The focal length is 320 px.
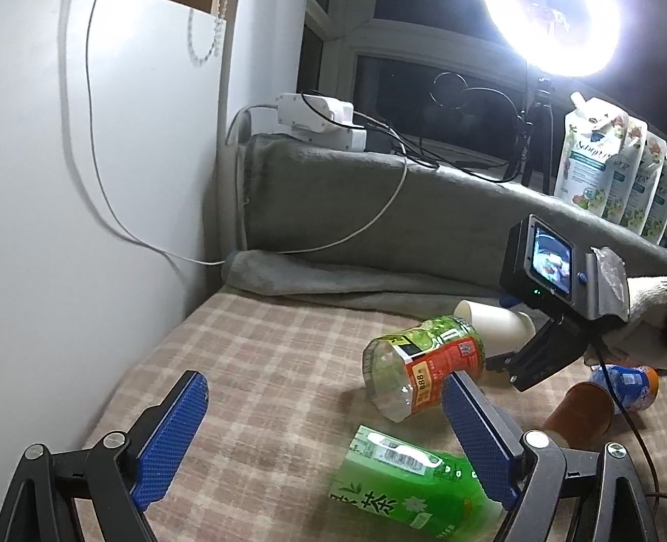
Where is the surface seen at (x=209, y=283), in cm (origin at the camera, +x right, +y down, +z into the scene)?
(-20.5, 1.9, 50.0)

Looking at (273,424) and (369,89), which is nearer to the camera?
(273,424)

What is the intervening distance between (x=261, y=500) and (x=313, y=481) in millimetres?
44

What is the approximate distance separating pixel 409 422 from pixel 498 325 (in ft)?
0.493

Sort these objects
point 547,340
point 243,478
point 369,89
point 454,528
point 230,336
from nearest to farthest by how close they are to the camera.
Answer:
1. point 454,528
2. point 243,478
3. point 547,340
4. point 230,336
5. point 369,89

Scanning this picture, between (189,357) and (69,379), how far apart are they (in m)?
0.139

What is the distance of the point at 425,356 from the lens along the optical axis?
252 mm

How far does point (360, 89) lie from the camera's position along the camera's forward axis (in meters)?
1.055

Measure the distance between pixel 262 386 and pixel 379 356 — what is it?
0.388ft

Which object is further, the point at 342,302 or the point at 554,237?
the point at 342,302

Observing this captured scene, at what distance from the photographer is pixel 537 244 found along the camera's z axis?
22.5 cm

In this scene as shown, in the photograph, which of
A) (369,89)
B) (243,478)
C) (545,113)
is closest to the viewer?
(243,478)

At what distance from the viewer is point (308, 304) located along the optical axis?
1.412 feet

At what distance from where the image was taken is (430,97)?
1.031 m

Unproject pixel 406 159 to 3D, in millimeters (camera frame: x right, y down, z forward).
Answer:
(97, -148, 399)

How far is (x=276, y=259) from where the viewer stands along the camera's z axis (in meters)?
0.448

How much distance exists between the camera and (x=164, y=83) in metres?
0.280

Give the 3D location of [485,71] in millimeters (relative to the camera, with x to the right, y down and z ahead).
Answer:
(552, -728, 891)

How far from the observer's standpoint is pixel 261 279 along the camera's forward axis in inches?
16.62

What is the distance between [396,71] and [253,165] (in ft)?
2.977

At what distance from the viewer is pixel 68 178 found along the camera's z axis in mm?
196

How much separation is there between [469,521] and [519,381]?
14.9 cm

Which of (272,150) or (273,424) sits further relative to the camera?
(272,150)
